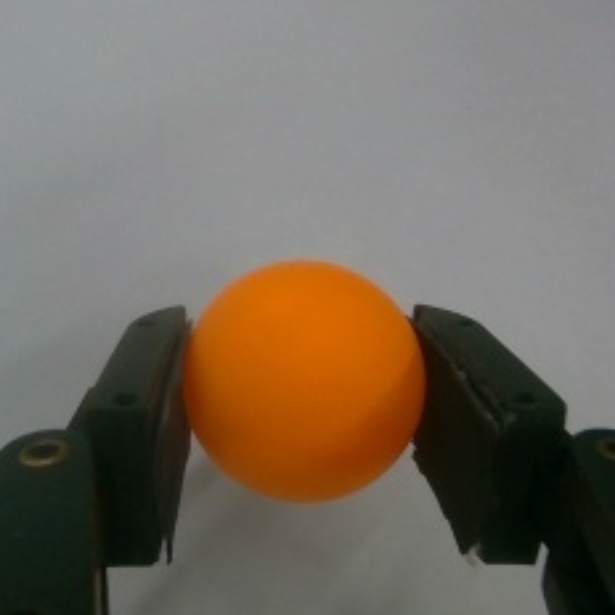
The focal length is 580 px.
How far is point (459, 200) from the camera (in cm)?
20.1
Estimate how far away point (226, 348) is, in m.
0.076
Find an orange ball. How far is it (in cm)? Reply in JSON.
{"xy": [303, 359], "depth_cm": 7.2}
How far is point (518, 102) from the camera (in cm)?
23.8
